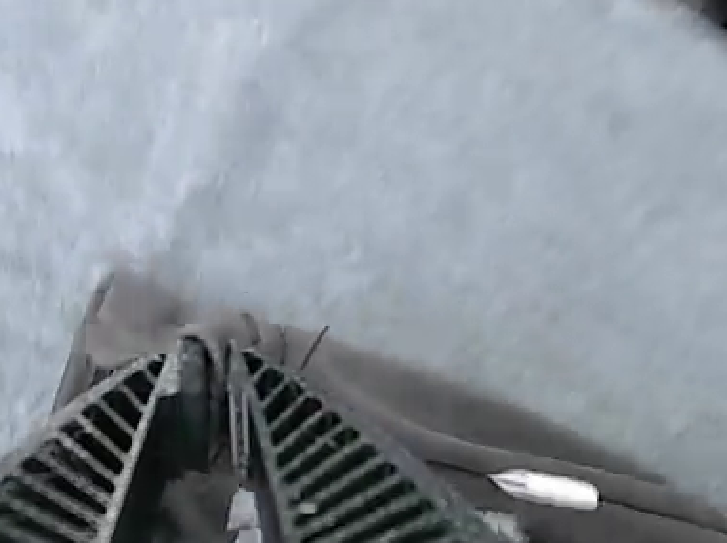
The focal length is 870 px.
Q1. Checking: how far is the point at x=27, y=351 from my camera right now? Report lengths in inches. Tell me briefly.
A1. The point at x=27, y=351 has a depth from the camera of 13.2 inches.

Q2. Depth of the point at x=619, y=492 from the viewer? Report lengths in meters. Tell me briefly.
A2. The camera is separated from the point at x=619, y=492 by 0.332 meters.

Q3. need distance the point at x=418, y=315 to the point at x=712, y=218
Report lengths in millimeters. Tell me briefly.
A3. Measured in 3D, the distance from the point at x=418, y=315 to the point at x=712, y=218 is 159 millimeters.

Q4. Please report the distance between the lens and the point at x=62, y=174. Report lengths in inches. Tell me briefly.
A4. The point at x=62, y=174 lies at roughly 14.0 inches from the camera.

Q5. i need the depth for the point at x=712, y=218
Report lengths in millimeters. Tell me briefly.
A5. From where the picture was taken, the point at x=712, y=218 is about 442 millimeters away.

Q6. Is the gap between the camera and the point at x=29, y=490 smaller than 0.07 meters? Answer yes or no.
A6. No.

